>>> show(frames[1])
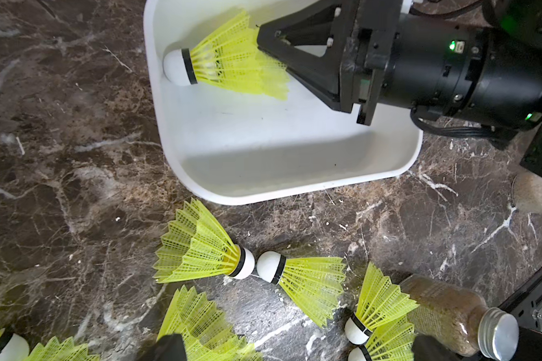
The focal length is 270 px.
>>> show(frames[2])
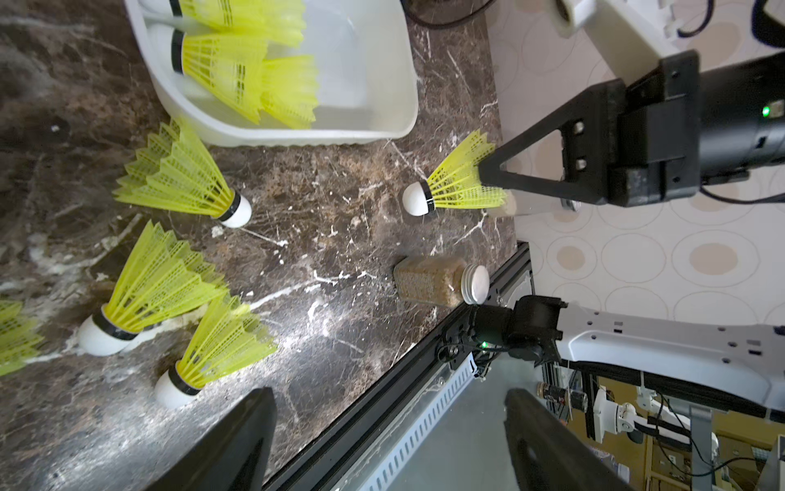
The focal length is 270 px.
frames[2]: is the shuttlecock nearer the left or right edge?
left

